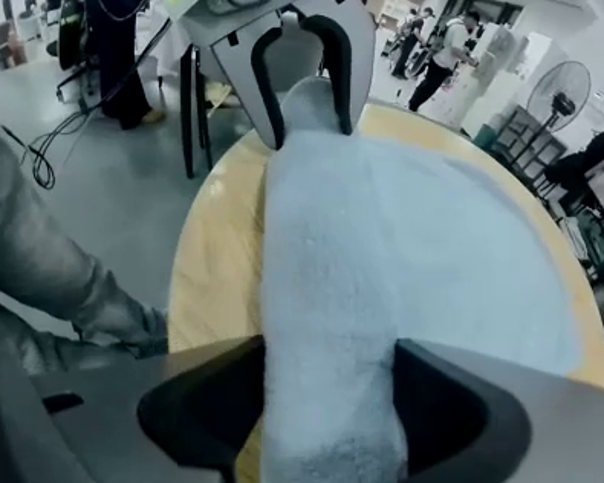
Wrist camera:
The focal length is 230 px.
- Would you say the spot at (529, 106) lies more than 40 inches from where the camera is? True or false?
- True.
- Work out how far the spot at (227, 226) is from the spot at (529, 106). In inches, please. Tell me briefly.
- About 126.3 inches.
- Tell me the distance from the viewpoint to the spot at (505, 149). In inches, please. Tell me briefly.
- Roughly 86.6 inches.
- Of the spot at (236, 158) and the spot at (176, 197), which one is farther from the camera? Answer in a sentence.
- It's the spot at (176, 197).
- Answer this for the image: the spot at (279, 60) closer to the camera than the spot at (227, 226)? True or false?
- False.
